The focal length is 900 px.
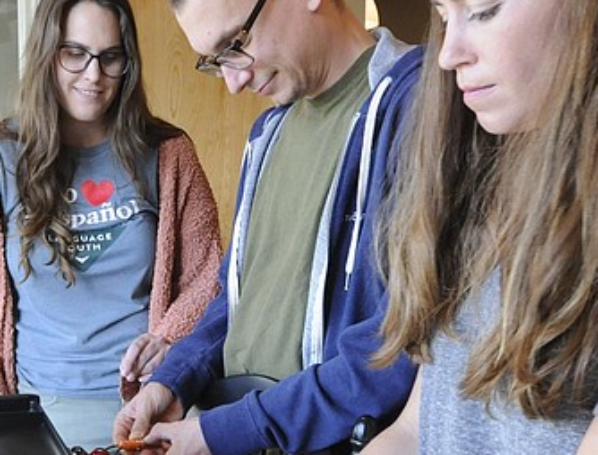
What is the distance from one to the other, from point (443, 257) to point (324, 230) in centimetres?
43

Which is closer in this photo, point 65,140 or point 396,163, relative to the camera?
point 396,163

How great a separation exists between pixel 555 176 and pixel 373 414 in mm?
582

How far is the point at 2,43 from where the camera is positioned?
10.6ft

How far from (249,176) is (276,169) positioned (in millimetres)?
80

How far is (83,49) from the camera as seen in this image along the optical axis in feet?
5.93

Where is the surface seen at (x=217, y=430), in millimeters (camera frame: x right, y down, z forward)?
(-113, 281, 1218)

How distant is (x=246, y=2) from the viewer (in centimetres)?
139

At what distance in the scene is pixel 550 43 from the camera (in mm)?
716

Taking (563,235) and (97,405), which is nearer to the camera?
(563,235)

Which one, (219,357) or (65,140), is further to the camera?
(65,140)

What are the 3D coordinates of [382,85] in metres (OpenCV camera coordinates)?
(0.12, -0.20, 1.29)

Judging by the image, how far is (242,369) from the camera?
1.46 metres

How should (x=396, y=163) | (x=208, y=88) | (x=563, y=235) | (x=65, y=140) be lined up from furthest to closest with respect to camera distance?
(x=208, y=88) → (x=65, y=140) → (x=396, y=163) → (x=563, y=235)

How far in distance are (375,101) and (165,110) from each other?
93.1 inches

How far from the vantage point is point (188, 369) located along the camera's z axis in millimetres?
1464

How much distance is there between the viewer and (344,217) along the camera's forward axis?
1303mm

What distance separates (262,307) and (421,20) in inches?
258

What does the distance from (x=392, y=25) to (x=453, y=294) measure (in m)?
7.36

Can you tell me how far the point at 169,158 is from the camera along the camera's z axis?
1.91 metres

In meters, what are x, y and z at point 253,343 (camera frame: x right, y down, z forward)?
(-0.07, 0.19, 1.44)

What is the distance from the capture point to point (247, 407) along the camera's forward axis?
3.99 feet

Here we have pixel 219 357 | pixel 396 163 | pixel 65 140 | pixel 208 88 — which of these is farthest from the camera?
pixel 208 88
